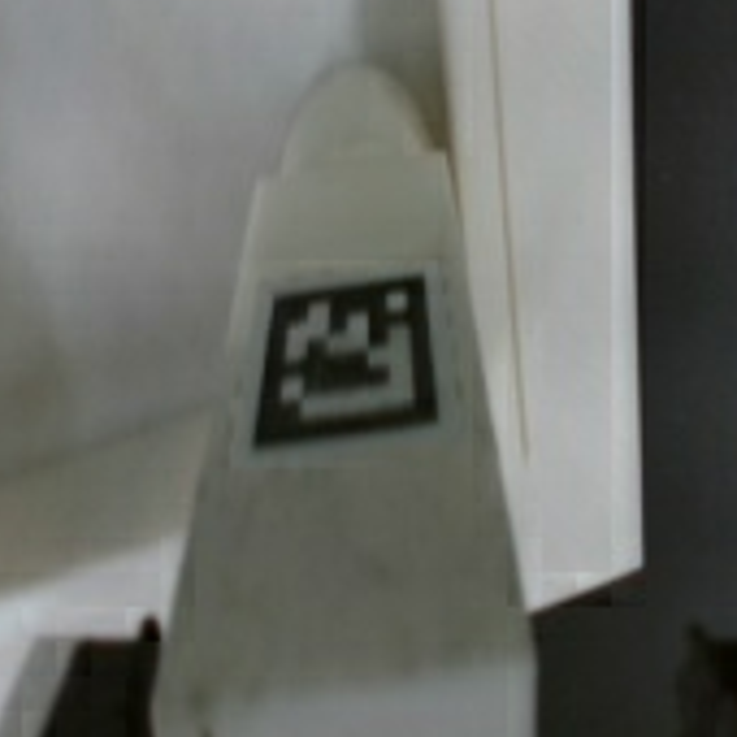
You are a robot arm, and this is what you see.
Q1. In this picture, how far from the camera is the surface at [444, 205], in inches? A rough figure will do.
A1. Around 4 inches.

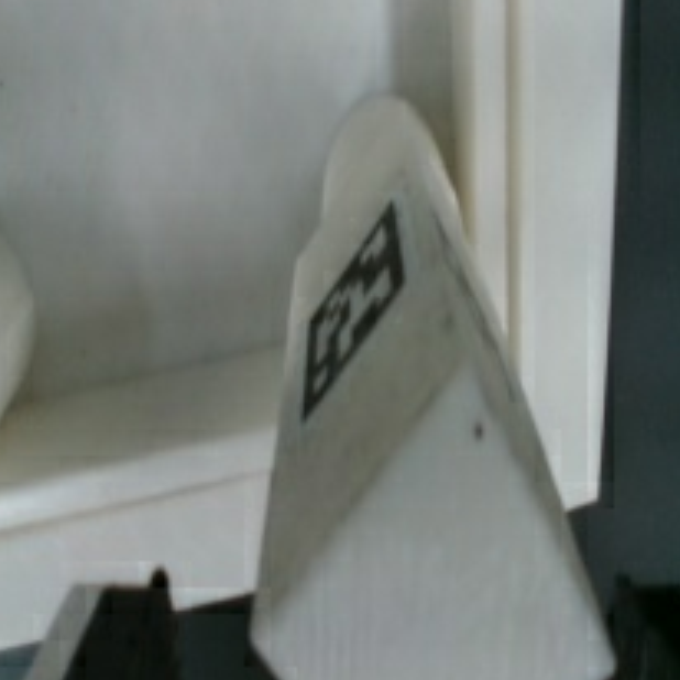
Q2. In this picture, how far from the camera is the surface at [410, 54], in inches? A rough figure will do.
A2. Around 5 inches.

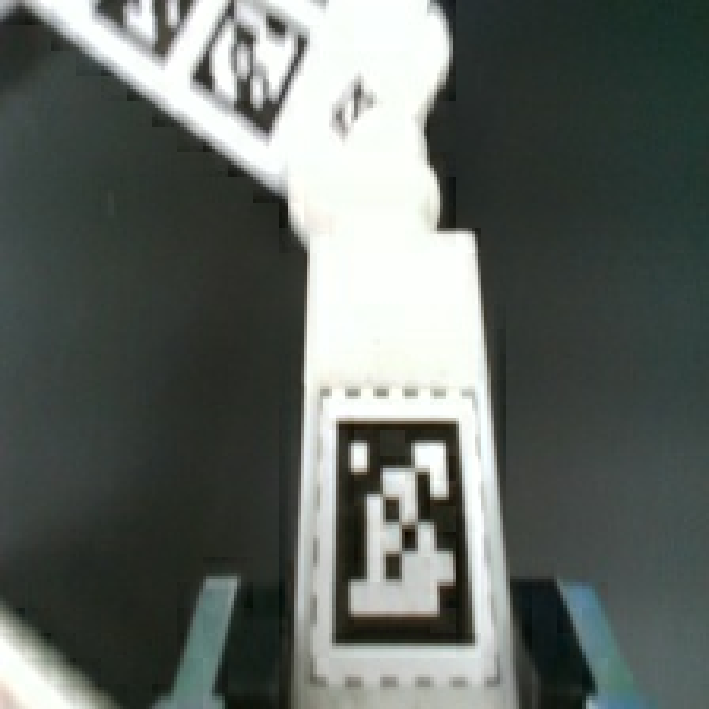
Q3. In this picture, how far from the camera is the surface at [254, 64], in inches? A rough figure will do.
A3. Around 10 inches.

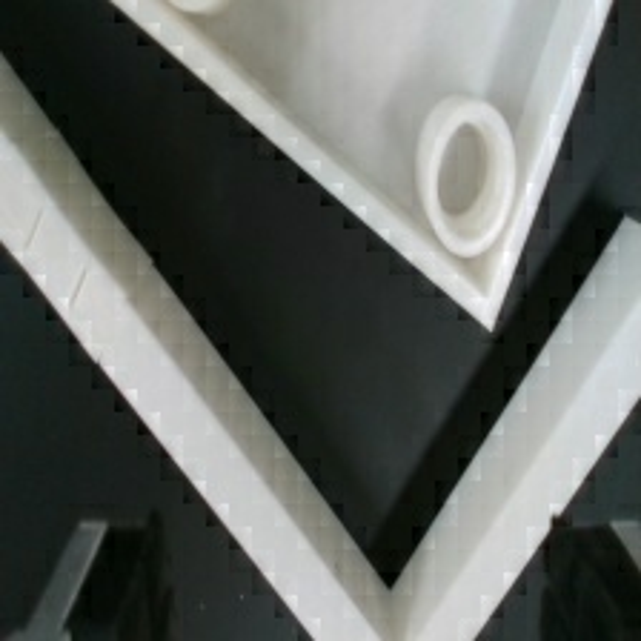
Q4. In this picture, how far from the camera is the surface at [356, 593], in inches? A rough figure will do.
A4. Around 8 inches.

